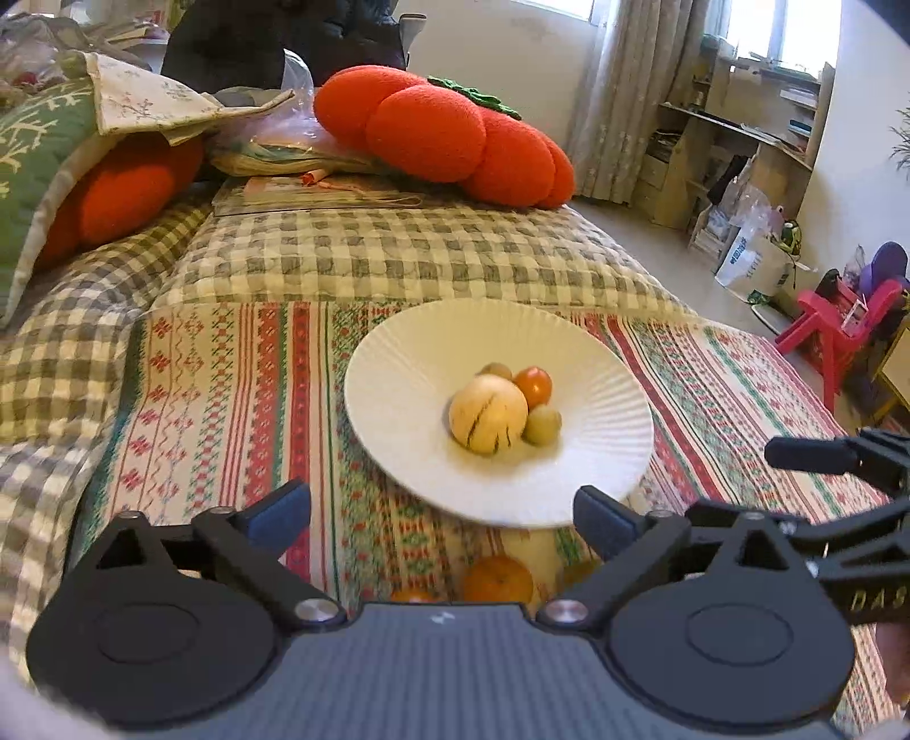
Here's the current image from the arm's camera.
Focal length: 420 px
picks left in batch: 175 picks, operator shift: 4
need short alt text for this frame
Gripper facing a plate of fruit on a bed

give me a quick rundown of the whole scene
A gripper faces a white plate holding a few pieces of fruit, set on a patterned striped cloth over a bed with a checked quilt. Plush red cushions, bags and a green pillow are piled further back. A curtained window, a cluttered desk and a pink plastic chair are on the right side of the room.

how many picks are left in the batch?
175 picks

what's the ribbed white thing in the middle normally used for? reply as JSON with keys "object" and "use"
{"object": "plate", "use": "holding or serving food"}

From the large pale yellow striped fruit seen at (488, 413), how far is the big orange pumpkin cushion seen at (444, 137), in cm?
31.0 centimetres

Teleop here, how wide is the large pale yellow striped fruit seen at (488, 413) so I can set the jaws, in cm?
5.5 centimetres

